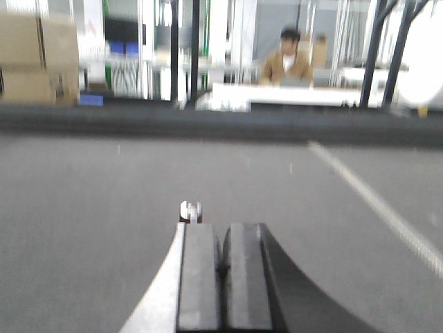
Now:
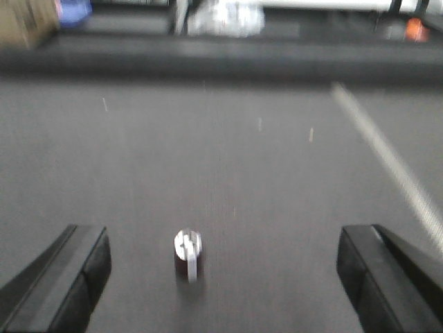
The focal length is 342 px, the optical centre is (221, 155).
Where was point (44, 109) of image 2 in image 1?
[67, 151]
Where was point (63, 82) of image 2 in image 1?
[82, 136]
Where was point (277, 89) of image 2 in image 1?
[262, 143]
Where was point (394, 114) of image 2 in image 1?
[359, 159]
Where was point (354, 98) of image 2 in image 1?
[326, 150]
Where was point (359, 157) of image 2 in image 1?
[330, 181]
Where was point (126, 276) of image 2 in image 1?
[138, 242]
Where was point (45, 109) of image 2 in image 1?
[68, 151]
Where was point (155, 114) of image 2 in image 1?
[160, 155]
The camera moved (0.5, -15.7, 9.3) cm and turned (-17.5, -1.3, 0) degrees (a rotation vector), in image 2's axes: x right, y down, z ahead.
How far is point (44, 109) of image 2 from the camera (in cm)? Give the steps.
Same point in image 1: (67, 151)
Lens distortion: small
Corrected for the turn = (67, 151) rotated by (17.5, 1.3, 0) degrees = (69, 43)
Shift in y = 43 - 109 = -66 px
Pixels from centre = 43 - 155 = -112 px
Depth = (focal length * move down - pixels from centre * move ahead) / shift = (342 * (-15.7) - (-112) * 9.3) / (-66) = (-5369.4 - (-1041.6)) / (-66) = -4327.8 / (-66) = 65.6 cm
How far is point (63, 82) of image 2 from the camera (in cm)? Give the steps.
Same point in image 1: (82, 136)
Lens distortion: small
Corrected for the turn = (82, 136) rotated by (17.5, 1.3, 0) degrees = (82, 27)
Shift in y = 27 - 82 = -55 px
Pixels from centre = 27 - 155 = -128 px
Depth = (focal length * move down - pixels from centre * move ahead) / shift = (342 * (-15.7) - (-128) * 9.3) / (-55) = (-5369.4 - (-1190.4)) / (-55) = -4179 / (-55) = 76.0 cm
